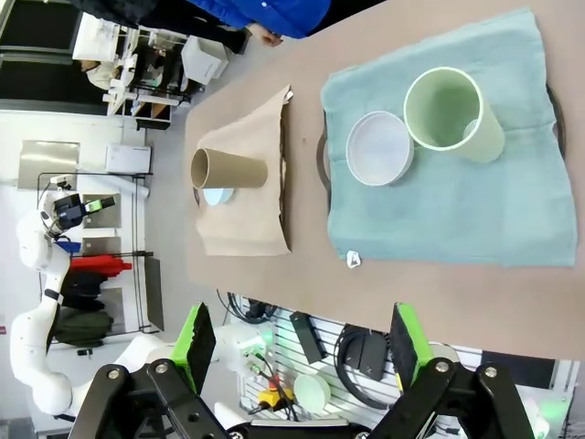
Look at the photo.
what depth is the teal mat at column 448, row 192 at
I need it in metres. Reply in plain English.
The range from the camera to the teal mat at column 448, row 192 is 0.44 m.
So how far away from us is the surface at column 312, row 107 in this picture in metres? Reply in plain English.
From the lens, the surface at column 312, row 107 is about 0.65 m away.
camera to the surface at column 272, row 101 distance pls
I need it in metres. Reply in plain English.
The surface at column 272, row 101 is at a depth of 0.74 m.
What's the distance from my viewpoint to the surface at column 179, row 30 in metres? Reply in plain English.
The camera is separated from the surface at column 179, row 30 by 2.06 m.
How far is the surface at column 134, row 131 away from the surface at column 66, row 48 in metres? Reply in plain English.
The actual distance between the surface at column 134, row 131 and the surface at column 66, row 48 is close to 1.58 m.
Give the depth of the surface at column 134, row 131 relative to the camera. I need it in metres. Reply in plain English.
Seen from the camera, the surface at column 134, row 131 lies at a depth of 3.95 m.
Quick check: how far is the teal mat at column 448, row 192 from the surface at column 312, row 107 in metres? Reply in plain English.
The direct distance between the teal mat at column 448, row 192 and the surface at column 312, row 107 works out to 0.34 m.
